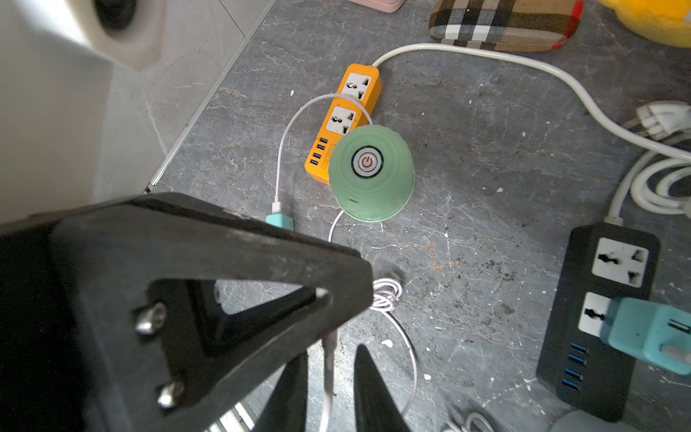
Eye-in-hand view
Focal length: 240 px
- If the green grinder located at (371, 172) were slid to the orange power strip located at (350, 107), which way would it move in the image, down or up?
- Up
- Judging by the picture, is the gripper right of the orange power strip located at (350, 107) or left of it?
- Left
- To back the gripper away from the green grinder located at (371, 172) along the image's horizontal axis, should it move left or right?
- Left
- Camera-relative depth: does the orange power strip located at (350, 107) move closer or farther to get to the green grinder located at (371, 172)?
- Closer
